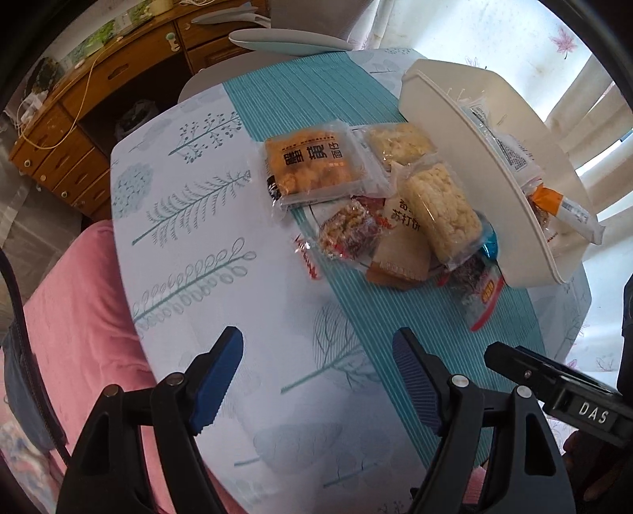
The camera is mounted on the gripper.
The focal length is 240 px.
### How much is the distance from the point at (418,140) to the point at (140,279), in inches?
14in

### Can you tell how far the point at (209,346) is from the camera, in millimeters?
207mm

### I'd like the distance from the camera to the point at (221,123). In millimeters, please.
269mm

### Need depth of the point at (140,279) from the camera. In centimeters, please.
22cm

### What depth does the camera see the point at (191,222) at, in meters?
0.24m

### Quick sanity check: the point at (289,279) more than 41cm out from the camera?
No

